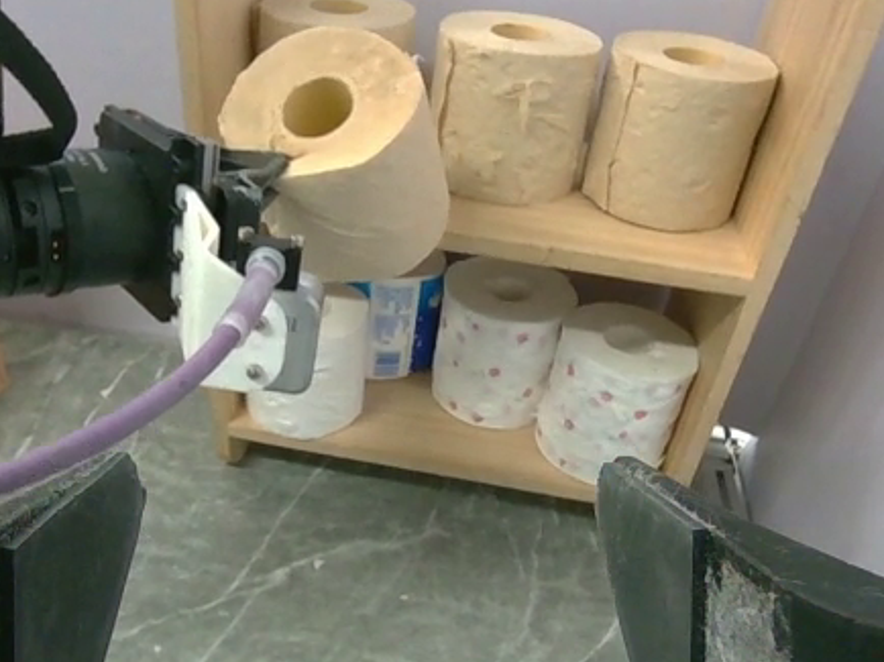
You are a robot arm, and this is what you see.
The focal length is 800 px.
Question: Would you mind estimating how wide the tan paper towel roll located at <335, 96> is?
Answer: roughly 87 mm

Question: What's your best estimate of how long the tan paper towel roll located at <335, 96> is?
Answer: roughly 148 mm

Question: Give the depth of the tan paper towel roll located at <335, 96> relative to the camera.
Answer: roughly 439 mm

